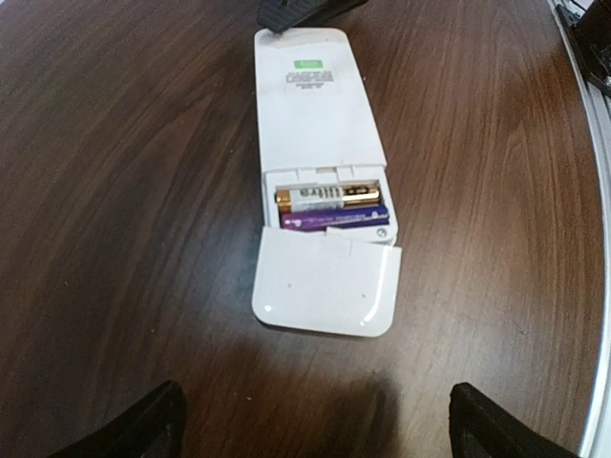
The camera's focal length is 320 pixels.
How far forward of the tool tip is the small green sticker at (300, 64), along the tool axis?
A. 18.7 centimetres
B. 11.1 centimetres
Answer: B.
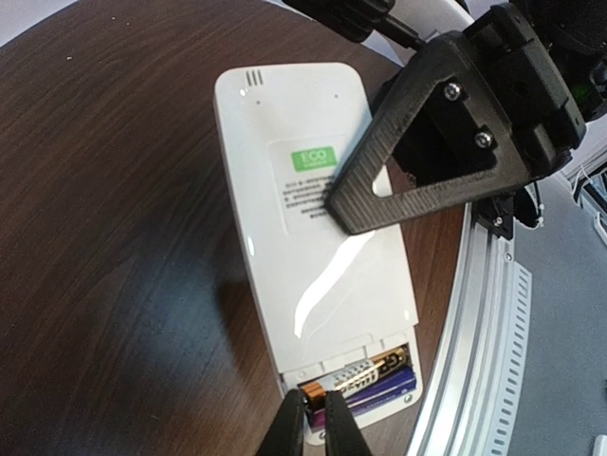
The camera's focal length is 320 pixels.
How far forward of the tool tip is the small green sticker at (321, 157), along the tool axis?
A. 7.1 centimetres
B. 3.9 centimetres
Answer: B.
